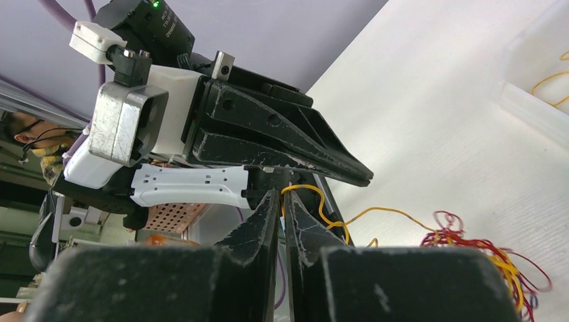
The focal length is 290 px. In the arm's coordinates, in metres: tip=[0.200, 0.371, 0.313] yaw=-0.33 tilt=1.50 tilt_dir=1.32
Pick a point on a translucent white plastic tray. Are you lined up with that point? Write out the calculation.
Translucent white plastic tray: at (536, 48)
Spot straight below the gripper: (481, 276)
Error right in the picture ≈ 0.141 m
Error up in the picture ≈ 0.199 m
Picture right, in the arm's axes = (cos(yaw), sin(yaw)) = (cos(-0.33), sin(-0.33)) = (0.946, -0.324)
Picture up, in the arm's axes = (-sin(yaw), cos(yaw)) = (0.324, 0.946)
Move = error right * picture right + error up * picture up = 0.141 * (0.946, -0.324) + 0.199 * (0.324, 0.946) = (0.198, 0.143) m
Goal = tip + move = (0.200, 0.371) + (0.198, 0.143) = (0.398, 0.514) m
Length of the move = sqrt(0.198^2 + 0.143^2) = 0.244 m
Lined up (within 0.02 m)? 0.244 >= 0.02, so no
